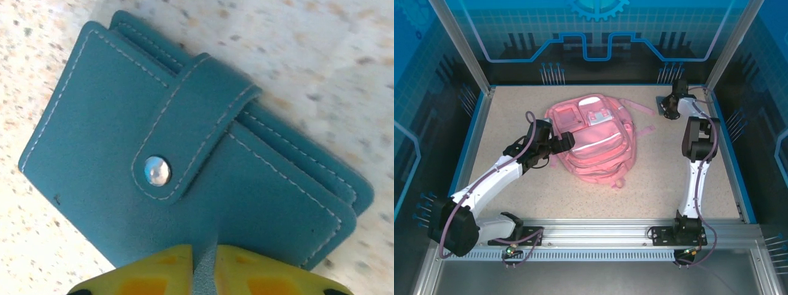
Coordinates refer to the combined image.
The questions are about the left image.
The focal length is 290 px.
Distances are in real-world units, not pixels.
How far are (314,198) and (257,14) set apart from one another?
5.6 centimetres

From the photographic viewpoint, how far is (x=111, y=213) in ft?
0.32

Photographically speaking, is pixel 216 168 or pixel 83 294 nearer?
pixel 83 294

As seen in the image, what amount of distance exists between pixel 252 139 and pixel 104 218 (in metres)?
0.06

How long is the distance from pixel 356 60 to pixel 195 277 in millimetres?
77

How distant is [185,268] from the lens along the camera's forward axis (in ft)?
0.24

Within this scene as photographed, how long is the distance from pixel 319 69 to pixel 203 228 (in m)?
0.06

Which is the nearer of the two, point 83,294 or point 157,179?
point 83,294

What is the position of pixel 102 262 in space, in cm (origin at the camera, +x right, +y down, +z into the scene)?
(-4.4, 5.3, 13.5)

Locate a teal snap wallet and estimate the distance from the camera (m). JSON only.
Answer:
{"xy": [186, 162], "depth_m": 0.082}

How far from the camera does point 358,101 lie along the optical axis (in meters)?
0.08

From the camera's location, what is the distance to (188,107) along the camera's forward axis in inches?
3.19

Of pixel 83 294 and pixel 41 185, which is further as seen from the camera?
pixel 41 185

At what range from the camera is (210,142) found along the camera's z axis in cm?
7.9

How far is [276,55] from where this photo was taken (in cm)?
8.7

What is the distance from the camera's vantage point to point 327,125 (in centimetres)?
8.3

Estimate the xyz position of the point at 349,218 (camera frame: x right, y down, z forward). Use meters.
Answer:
(0.038, 0.018, 0.071)

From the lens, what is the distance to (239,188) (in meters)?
0.08
